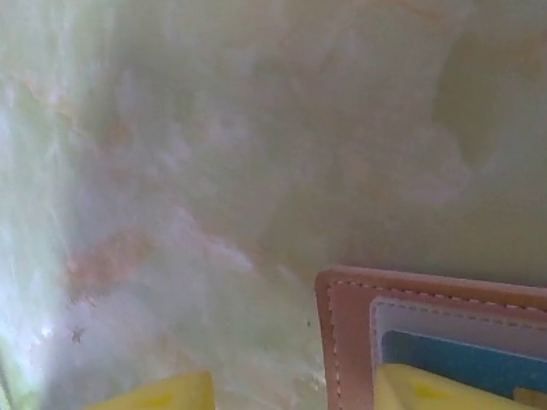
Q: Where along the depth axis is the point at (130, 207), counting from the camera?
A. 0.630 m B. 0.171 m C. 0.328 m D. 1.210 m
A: B
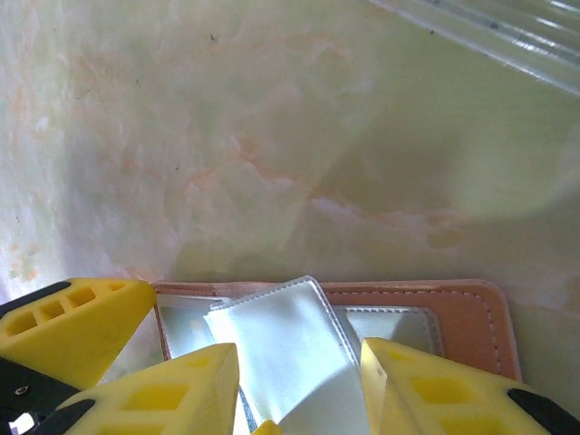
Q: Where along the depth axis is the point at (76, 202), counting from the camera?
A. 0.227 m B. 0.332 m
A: A
